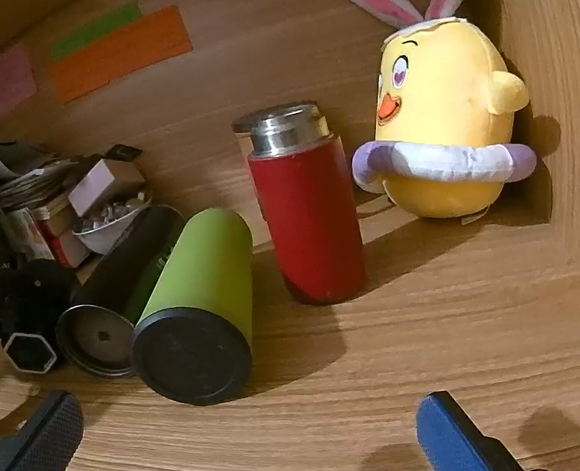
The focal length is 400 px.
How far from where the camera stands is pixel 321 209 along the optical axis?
9.54 inches

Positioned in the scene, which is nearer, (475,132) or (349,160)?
(475,132)

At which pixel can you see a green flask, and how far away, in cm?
(198, 295), 19.6 cm

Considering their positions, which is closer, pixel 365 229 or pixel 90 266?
pixel 365 229

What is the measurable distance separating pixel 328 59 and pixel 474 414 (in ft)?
1.237

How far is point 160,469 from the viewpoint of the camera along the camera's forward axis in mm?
166

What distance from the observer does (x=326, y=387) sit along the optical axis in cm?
19.9

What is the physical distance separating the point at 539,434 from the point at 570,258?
0.164 metres

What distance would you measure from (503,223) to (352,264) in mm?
159

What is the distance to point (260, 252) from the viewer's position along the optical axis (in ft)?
1.216

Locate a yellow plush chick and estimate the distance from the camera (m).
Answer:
[442,115], 0.271 m

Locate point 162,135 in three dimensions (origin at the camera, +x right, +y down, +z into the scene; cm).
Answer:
(-15.7, -13.0, 47.2)

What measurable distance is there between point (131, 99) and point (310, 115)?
0.321 m

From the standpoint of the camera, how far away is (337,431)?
0.561ft

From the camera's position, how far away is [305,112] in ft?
0.763

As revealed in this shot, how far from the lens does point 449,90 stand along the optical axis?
26.7 centimetres

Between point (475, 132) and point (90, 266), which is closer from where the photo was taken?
point (475, 132)

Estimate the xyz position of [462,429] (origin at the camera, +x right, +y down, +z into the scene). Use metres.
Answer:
(0.044, 0.046, 0.083)

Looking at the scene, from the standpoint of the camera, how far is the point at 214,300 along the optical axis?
197 mm

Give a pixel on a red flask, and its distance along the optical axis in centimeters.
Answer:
(307, 205), 24.0 centimeters
